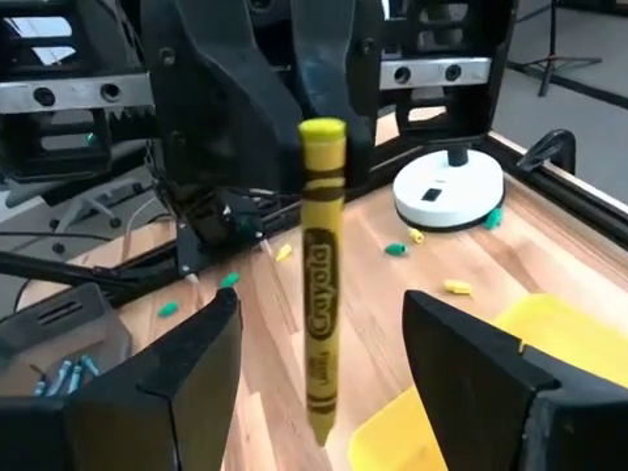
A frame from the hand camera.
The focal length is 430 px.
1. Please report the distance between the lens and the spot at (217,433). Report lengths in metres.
Its depth is about 0.080m.
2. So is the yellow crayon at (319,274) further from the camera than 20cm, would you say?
No.
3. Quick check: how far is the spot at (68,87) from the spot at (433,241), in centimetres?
Best guess: 41.1cm.
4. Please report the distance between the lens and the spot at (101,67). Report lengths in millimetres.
139mm from the camera.
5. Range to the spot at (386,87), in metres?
Roughly 0.162m from the viewpoint.
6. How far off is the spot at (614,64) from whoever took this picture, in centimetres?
The camera is 216.9cm from the spot at (614,64).
